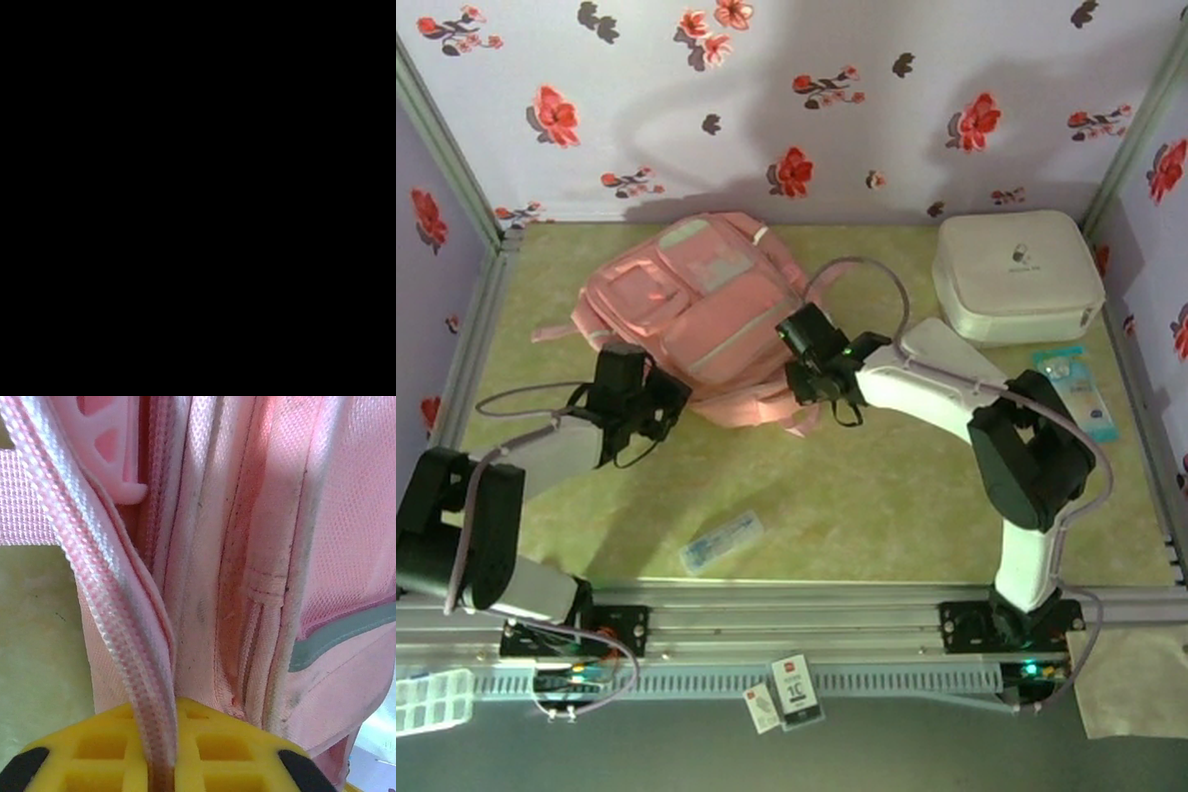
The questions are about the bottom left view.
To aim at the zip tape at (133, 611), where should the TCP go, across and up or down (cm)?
0.6 to the left / 3.9 up
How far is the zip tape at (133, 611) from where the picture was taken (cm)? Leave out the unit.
6.3
